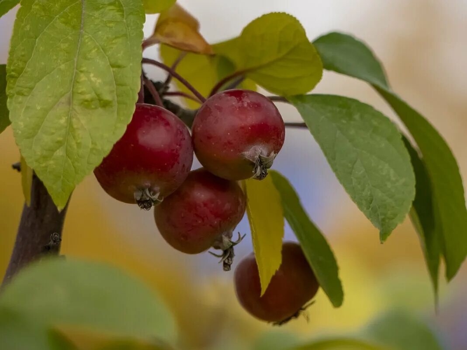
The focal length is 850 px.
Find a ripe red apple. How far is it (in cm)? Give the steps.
Location: (238, 134)
Endpoints: (197, 157), (278, 113)
Apparent span = √((278 − 197)² + (157 − 113)²) = 92 px
Actual span ≈ 2.6 cm
Distance = focal length × actual span ÷ apparent span = 850 × 2.6 ÷ 92 = 24.0 cm
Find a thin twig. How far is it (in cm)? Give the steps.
Location: (175, 76)
Endpoints: (143, 58), (205, 98)
Apparent span = √((205 − 143)² + (98 − 58)²) = 74 px
Actual span ≈ 2.4 cm
Distance = focal length × actual span ÷ apparent span = 850 × 2.4 ÷ 74 = 27.6 cm
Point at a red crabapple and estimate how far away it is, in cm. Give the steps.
Location: (147, 158)
Endpoints: (119, 200), (176, 116)
Apparent span = √((176 − 119)² + (200 − 116)²) = 102 px
Actual span ≈ 2.8 cm
Distance = focal length × actual span ÷ apparent span = 850 × 2.8 ÷ 102 = 23.3 cm
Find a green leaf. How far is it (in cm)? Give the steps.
Location: (426, 216)
Endpoints: (406, 139), (437, 298)
Apparent span = √((437 − 406)² + (298 − 139)²) = 162 px
Actual span ≈ 6.2 cm
Distance = focal length × actual span ÷ apparent span = 850 × 6.2 ÷ 162 = 32.5 cm
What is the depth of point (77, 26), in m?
0.22
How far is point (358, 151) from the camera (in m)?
0.27
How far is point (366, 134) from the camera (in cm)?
27.4
